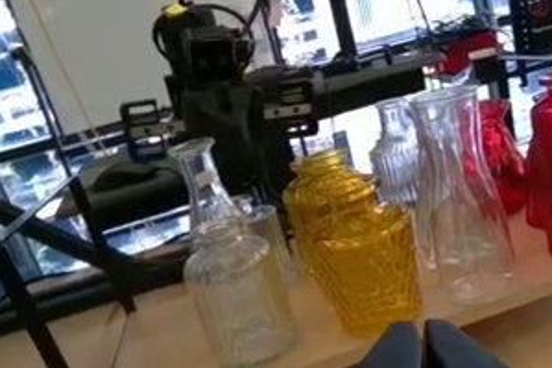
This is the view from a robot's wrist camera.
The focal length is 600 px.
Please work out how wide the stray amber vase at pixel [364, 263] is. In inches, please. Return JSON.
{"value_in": 2.7}

